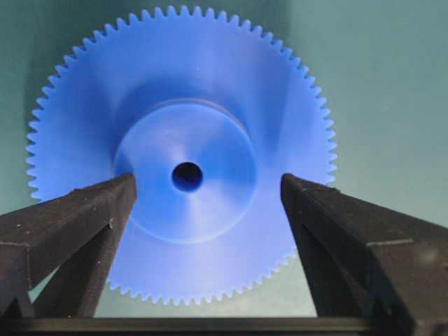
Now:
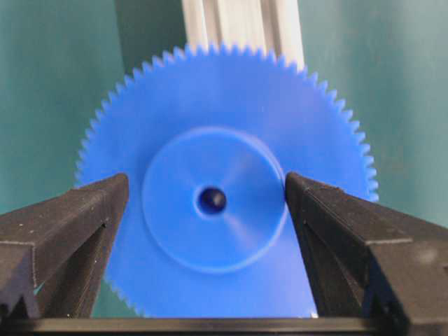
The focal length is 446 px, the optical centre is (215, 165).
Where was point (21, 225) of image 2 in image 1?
on the gripper
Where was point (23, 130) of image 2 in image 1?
out of view
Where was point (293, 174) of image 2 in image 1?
moved
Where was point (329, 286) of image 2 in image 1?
on the gripper
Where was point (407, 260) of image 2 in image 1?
on the gripper
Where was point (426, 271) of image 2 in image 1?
on the gripper
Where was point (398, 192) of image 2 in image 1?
out of view
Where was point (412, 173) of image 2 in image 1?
out of view
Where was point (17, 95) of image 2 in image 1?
out of view
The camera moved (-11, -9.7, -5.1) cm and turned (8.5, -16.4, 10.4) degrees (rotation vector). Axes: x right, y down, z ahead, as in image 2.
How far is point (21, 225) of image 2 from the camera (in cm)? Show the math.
Match in image 1: it moves with the camera, so can't triangulate
Depth by eye ≈ 10.8 cm
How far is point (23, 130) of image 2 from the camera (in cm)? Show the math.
Match in image 1: out of view, so can't triangulate
Depth by eye ≈ 24.4 cm
